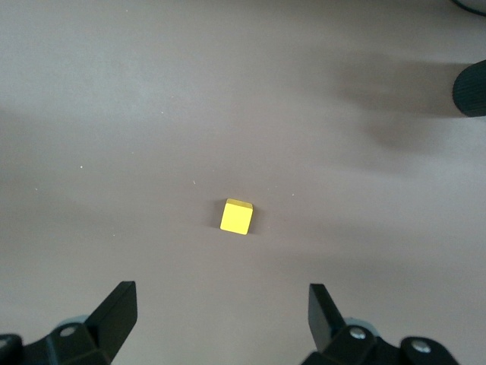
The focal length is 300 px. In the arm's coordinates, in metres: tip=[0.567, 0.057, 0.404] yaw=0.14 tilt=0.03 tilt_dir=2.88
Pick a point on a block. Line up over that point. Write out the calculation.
Block: at (236, 217)
Going straight down, the gripper lands at: (242, 192)
Offset right in the image ≈ -0.011 m
Offset up in the image ≈ -0.040 m
Image right, in the arm's axes = (cos(yaw), sin(yaw)) = (cos(0.14), sin(0.14)) = (0.990, 0.140)
Image up, in the arm's axes = (-sin(yaw), cos(yaw)) = (-0.140, 0.990)
Move = offset right × image right + offset up × image up = -0.011 × (0.990, 0.140) + (-0.040) × (-0.140, 0.990) = (-0.005, -0.041) m
Goal = tip + move = (0.567, 0.057) + (-0.005, -0.041) = (0.562, 0.016) m
Distance to move = √((-0.005)² + (-0.041)²) = 0.041 m
Lined up to begin with (within 0.02 m)? 0.041 ≥ 0.02, so no
